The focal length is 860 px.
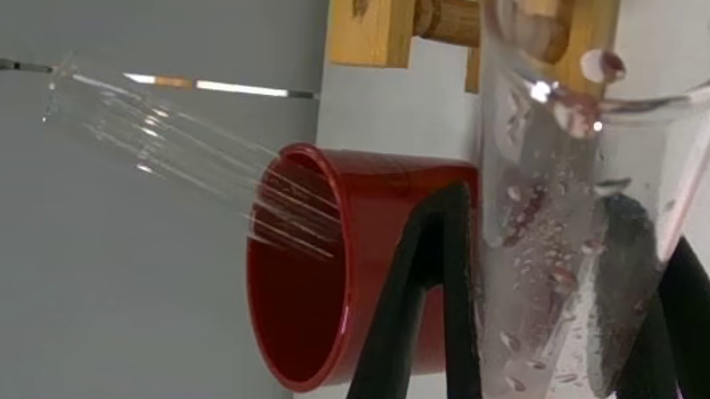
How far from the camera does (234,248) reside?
0.48 m

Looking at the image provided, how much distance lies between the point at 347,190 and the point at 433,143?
11.7 centimetres

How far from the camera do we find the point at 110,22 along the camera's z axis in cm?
43.4

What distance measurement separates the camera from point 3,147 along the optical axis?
42.3 cm

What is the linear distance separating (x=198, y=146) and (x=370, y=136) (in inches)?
3.71

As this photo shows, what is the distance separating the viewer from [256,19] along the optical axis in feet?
1.52

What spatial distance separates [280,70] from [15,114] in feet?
0.43

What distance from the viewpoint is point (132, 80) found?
0.44 metres

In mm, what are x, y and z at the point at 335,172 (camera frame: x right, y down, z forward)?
(-5, -8, 275)

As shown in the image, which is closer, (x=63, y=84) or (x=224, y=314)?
(x=63, y=84)

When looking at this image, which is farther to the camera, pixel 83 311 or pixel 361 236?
pixel 83 311

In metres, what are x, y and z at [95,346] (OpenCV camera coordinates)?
(-0.131, 0.075, 0.455)

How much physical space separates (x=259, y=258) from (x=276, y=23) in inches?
7.23

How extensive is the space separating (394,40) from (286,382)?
0.12m

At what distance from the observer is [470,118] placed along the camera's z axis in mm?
355

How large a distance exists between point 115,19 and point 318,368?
8.84 inches

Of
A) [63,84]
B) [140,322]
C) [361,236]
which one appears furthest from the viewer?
[140,322]

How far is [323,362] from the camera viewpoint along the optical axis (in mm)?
300

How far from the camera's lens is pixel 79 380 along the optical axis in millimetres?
454

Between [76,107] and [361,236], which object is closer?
[361,236]

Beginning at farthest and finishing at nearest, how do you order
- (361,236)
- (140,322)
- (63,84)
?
(140,322), (63,84), (361,236)

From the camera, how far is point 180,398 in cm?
48.0

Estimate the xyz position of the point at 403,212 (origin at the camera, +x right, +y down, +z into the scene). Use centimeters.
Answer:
(1.6, 0.4, 27.7)
